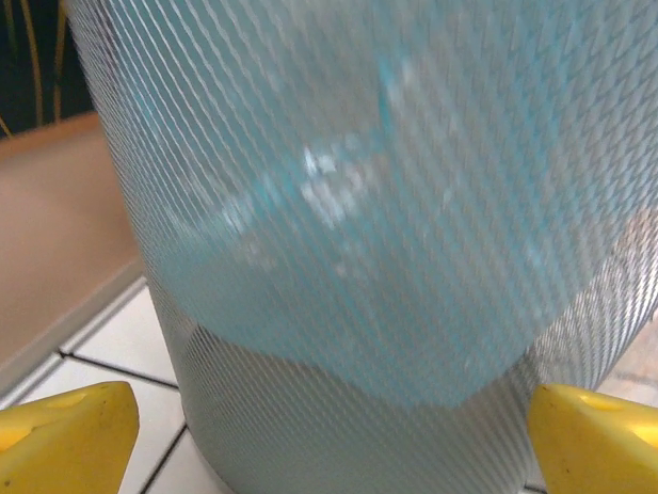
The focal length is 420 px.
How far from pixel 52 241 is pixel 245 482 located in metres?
0.275

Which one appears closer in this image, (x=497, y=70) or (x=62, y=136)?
(x=497, y=70)

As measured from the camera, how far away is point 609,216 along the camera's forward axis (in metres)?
0.087

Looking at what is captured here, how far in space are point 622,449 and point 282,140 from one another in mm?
77

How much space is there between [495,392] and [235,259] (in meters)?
0.080

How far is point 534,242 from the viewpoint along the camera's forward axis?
0.088 metres

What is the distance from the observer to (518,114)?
0.235 ft

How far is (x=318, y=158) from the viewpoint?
0.263 feet

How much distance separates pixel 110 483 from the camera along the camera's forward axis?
8.4cm

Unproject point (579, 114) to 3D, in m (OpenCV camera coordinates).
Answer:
(0.043, -0.023, 0.073)

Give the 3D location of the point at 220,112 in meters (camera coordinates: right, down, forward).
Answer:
(-0.021, -0.026, 0.081)

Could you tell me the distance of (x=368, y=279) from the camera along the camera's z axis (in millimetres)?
94

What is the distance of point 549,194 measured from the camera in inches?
3.21

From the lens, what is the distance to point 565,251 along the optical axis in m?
0.090

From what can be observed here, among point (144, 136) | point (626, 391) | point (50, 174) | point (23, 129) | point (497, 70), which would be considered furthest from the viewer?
point (50, 174)

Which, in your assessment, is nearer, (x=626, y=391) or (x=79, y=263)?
(x=626, y=391)

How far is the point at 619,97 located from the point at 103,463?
0.381ft

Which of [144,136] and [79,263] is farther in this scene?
[79,263]

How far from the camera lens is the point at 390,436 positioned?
0.427 feet

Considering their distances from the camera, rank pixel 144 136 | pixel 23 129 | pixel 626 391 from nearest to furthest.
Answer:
pixel 144 136
pixel 626 391
pixel 23 129

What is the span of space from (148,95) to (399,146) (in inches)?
2.05

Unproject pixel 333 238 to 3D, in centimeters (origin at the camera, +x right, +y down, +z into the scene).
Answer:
(0.1, -0.2, 8.9)
